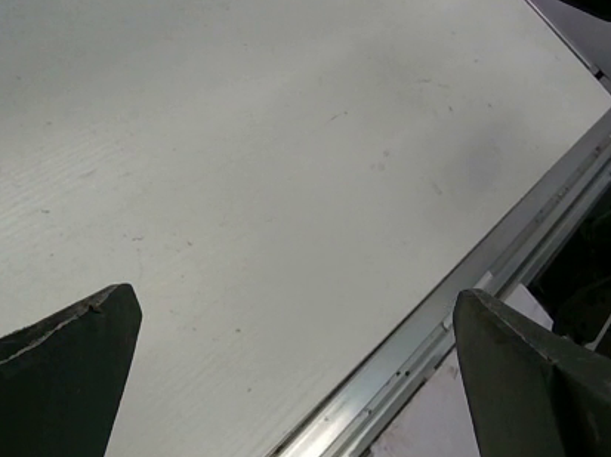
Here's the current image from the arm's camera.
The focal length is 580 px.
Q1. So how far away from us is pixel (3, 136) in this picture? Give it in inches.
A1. 14.5 inches.

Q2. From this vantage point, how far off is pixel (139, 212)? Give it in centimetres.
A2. 38.2 centimetres.

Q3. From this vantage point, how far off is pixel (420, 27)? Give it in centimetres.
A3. 57.5 centimetres.

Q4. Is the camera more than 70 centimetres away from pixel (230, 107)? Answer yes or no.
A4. No.

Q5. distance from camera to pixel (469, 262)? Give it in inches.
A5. 18.7 inches.

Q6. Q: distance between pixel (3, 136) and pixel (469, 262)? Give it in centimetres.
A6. 35.4 centimetres.

